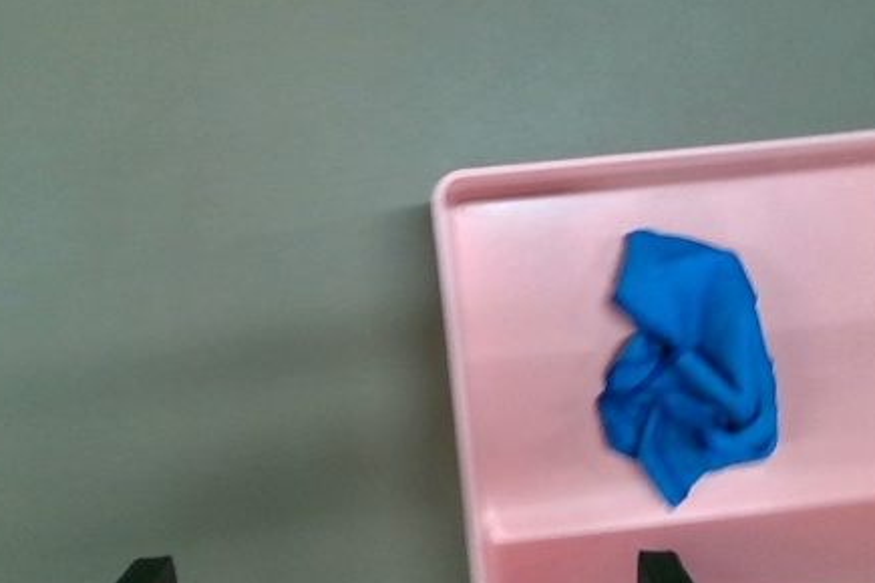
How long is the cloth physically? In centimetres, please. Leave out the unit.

15.8

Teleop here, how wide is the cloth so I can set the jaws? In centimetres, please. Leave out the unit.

9.1

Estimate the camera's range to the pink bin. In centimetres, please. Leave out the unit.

39.8

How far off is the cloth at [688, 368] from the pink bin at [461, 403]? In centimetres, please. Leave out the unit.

13.5

